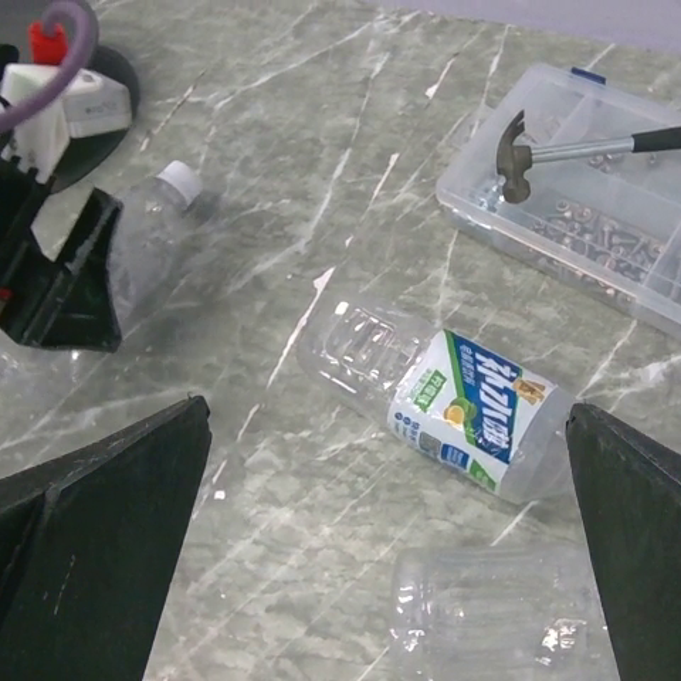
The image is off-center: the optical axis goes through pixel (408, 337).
Q1. hey, could you tell me where the bottle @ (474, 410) is compared to the gripper's fingertips? i'd like x, y, z in inches, with the camera's axes being x right, y down, z forward.
A1. (1.6, 0.8, 6.8)

